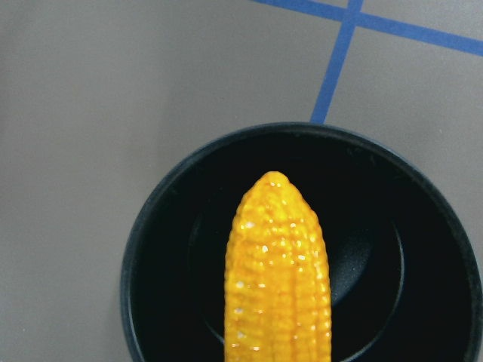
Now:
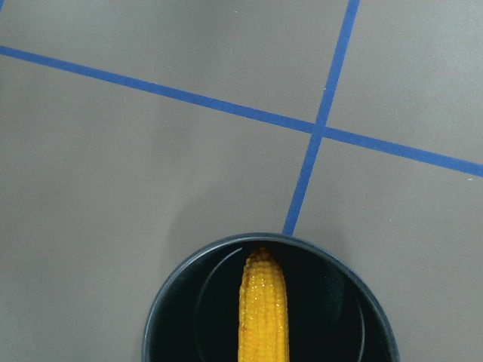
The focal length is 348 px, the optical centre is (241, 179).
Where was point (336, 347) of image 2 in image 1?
[367, 289]
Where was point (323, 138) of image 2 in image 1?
[356, 27]
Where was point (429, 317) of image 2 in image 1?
out of view
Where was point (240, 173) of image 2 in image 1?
[247, 75]
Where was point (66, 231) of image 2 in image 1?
[23, 153]
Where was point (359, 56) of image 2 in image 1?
out of view
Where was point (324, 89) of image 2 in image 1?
out of view
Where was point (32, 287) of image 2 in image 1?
out of view
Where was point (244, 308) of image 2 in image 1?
moved
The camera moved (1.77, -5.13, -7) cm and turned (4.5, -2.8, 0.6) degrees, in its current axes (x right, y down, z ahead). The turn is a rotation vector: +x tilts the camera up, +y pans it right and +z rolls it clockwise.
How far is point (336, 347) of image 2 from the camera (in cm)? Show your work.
Same point in image 1: (367, 289)
Lens distortion: small
Without the rotation = (367, 289) rotated by (-4.5, 2.8, -0.6) degrees = (392, 321)
Disparity in x = 392 - 336 = 56 px
Pixels from centre = 392 - 241 = 151 px
Depth = (focal length * move right - pixels from centre * move ahead) / disparity = (348 * 1.77 - 151 * (-7)) / 56 = (615.96 - (-1057)) / 56 = 1672.96 / 56 = 29.9 cm
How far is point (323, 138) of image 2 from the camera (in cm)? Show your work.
Same point in image 1: (356, 27)
Lens distortion: small
Without the rotation = (356, 27) rotated by (-4.5, 2.8, -0.6) degrees = (370, 55)
Disparity in y = 55 - 138 = -83 px
Pixels from centre = 55 - 179 = -124 px
Depth = (focal length * move down - pixels from centre * move ahead) / disparity = (348 * (-5.13) - (-124) * (-7)) / (-83) = (-1785.24 - 868) / (-83) = -2653.24 / (-83) = 32.0 cm
